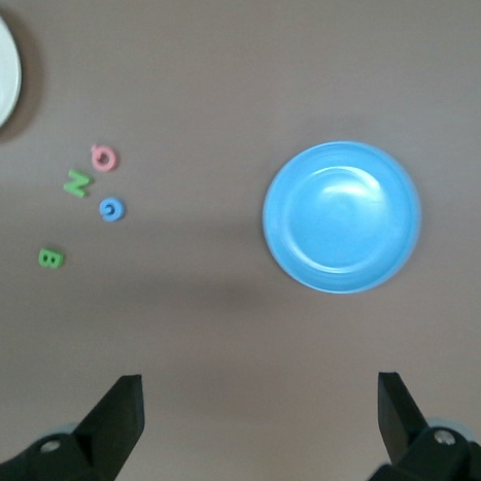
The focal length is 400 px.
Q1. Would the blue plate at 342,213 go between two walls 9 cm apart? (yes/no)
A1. no

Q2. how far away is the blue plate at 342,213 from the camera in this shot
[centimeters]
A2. 53.3 cm

